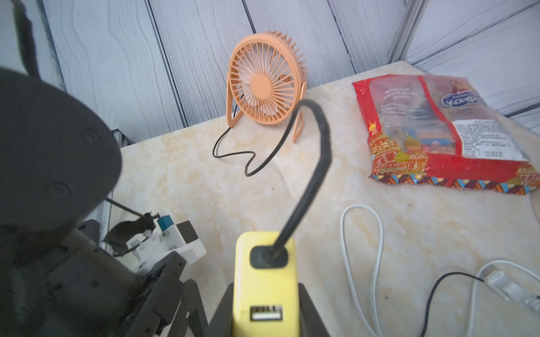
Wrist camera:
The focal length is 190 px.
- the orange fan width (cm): 13.3
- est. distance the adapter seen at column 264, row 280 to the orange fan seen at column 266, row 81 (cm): 29.8
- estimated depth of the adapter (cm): 7.2
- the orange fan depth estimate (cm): 30.9
